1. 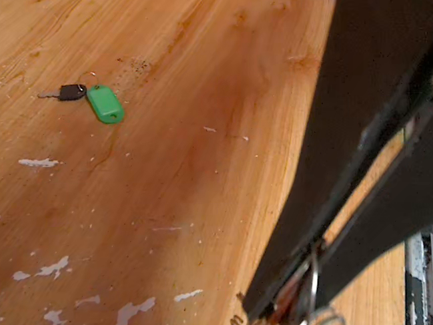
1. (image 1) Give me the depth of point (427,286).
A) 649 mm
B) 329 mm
B
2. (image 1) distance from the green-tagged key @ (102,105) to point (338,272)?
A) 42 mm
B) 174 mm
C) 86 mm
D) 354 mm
D
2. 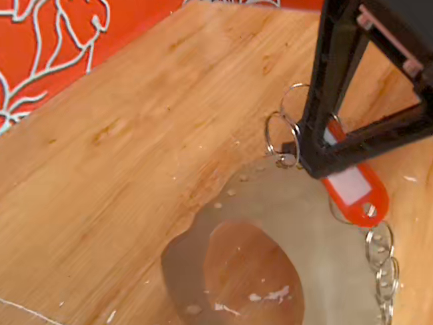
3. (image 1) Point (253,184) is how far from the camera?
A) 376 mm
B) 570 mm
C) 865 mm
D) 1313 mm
A
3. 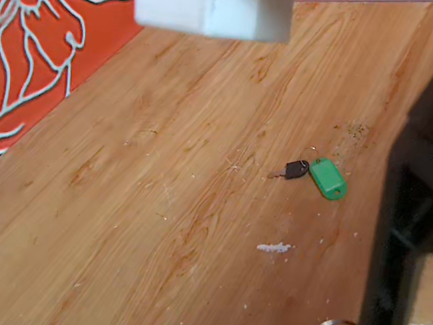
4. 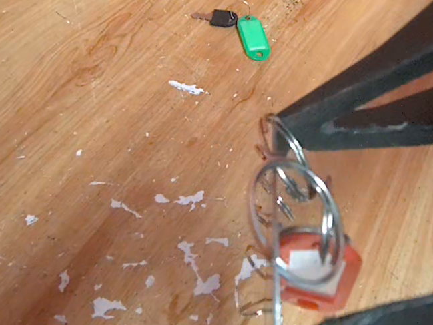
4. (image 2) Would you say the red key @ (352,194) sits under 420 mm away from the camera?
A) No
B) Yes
B
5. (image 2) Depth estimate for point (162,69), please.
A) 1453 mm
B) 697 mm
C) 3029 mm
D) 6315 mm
B
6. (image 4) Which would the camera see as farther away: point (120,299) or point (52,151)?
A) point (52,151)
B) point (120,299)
A
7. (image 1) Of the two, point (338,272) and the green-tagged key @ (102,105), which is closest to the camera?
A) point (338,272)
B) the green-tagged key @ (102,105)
A
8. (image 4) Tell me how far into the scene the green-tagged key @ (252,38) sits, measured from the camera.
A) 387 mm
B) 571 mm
A
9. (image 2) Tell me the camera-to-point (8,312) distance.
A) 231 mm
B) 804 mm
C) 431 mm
C
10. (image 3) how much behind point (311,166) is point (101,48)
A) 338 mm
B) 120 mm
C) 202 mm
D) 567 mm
A
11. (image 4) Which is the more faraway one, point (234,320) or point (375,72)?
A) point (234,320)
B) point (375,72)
A
